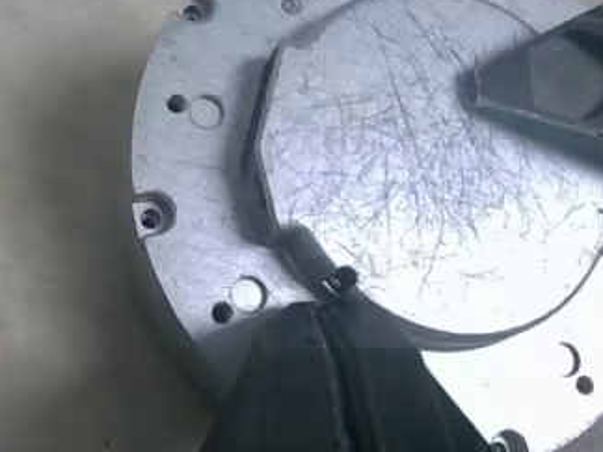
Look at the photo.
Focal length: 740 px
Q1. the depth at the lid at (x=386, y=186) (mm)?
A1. Around 108 millimetres.

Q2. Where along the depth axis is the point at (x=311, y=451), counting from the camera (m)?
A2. Around 0.064 metres.

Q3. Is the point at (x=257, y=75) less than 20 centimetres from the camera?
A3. Yes.

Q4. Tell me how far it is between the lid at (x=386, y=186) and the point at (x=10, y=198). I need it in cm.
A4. Around 7.0 centimetres.

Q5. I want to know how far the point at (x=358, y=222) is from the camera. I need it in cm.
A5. Around 10.5 centimetres.

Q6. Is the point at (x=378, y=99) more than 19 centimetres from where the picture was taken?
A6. No.

